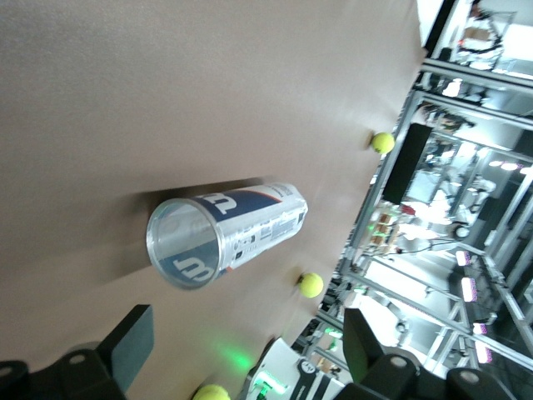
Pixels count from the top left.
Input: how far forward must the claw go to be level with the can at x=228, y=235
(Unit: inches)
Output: 4.0 in
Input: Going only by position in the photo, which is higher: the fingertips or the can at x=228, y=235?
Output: the can at x=228, y=235
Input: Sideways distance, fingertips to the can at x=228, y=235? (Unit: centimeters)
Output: left by 2.3 cm
